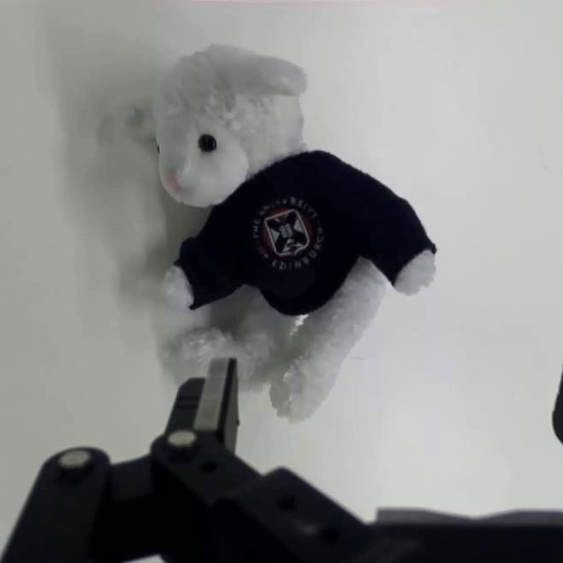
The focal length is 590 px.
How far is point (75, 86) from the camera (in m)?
0.446
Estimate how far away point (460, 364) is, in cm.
64.3
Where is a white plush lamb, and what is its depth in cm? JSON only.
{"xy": [311, 233], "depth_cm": 43.3}
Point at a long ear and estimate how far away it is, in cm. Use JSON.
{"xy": [258, 74], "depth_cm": 36.3}
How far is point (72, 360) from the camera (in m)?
0.492
